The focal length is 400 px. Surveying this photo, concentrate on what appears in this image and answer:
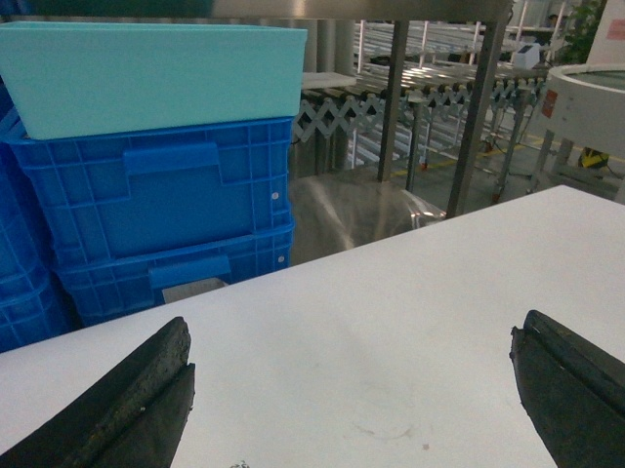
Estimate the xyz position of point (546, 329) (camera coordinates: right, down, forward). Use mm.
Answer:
(52, 20, 90)

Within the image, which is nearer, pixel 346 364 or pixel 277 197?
pixel 346 364

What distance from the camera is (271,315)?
0.493 meters

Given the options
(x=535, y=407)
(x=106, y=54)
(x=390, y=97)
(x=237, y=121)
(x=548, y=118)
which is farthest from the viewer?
(x=548, y=118)

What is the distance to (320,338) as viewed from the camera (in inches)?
18.20

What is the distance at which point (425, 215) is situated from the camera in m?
1.368

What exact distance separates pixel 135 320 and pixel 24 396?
0.413ft

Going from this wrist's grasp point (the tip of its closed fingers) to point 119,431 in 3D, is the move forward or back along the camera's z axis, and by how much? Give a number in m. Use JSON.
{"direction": "back", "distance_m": 0.025}

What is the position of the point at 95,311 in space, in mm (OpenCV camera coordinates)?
(-295, 91, 517)

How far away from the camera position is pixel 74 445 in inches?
2.61

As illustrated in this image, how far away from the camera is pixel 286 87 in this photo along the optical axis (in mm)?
486

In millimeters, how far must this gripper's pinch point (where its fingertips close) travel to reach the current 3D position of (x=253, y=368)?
347

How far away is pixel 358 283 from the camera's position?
55.4cm

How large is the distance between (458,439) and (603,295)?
13.65 inches

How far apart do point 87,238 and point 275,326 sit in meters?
0.249

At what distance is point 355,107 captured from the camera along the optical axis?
167.0 cm

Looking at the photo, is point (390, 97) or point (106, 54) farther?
point (390, 97)

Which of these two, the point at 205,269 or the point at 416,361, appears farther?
the point at 205,269

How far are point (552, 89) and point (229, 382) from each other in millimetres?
2070

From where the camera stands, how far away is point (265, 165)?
0.527 meters

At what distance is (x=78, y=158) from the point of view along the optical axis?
1.399 ft

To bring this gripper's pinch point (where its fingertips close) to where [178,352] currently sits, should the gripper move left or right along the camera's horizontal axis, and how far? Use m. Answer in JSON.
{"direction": "left", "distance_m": 0.043}

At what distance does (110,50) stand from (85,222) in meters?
0.195

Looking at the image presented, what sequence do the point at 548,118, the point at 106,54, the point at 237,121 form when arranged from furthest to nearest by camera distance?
1. the point at 548,118
2. the point at 237,121
3. the point at 106,54

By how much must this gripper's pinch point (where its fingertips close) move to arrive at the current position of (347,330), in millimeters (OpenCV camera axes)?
(25, 83, 375)

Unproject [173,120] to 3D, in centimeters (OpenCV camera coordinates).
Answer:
(-16.6, -13.9, 44.7)

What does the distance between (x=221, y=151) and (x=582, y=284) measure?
0.538m
